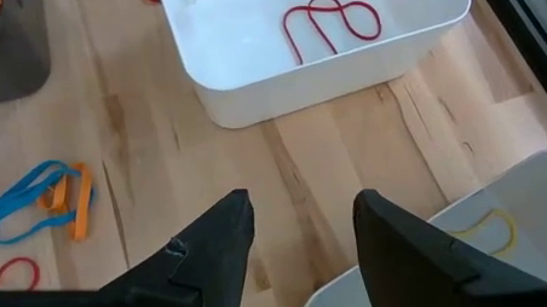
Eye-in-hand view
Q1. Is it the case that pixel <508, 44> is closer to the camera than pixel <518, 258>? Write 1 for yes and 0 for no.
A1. 0

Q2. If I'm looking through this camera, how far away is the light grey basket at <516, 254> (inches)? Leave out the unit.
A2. 11.1

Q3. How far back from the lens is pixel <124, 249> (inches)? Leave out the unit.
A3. 10.7

